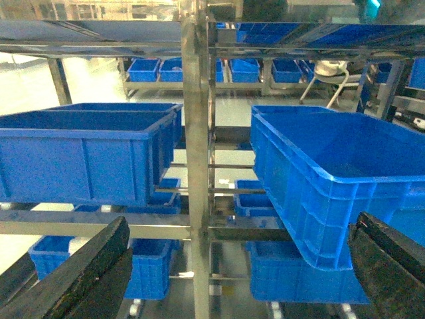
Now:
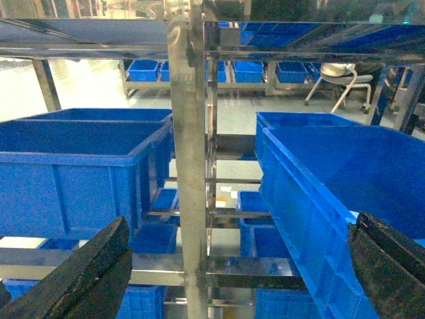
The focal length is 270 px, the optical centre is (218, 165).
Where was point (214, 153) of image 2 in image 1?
[212, 143]
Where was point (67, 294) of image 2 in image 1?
on the gripper
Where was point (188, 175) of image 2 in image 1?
[195, 139]
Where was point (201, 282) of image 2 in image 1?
[204, 236]
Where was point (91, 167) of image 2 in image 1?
[113, 141]
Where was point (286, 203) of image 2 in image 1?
[274, 172]
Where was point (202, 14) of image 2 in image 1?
[206, 17]
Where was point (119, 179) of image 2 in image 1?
[136, 151]
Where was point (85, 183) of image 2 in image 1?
[108, 154]
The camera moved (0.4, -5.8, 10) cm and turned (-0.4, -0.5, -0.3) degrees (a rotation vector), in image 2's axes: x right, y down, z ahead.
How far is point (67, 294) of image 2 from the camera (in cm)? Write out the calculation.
In image 1: it moves with the camera, so can't triangulate
Estimated depth ≈ 6.9 cm
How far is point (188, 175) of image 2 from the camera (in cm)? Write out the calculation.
In image 1: (195, 139)
Lens distortion: small
With the camera's turn undone = (195, 139) rotated by (0.4, 0.5, 0.3) degrees = (197, 137)
Shift in y = 137 − 175 = -38 px
Pixels from centre = 137 − 165 = -28 px
Depth = (focal length × move down − pixels from centre × move ahead) / shift = (270 × (-5.8) − (-28) × 10) / (-38) = (-1566 − (-280)) / (-38) = -1286 / (-38) = 33.8 cm
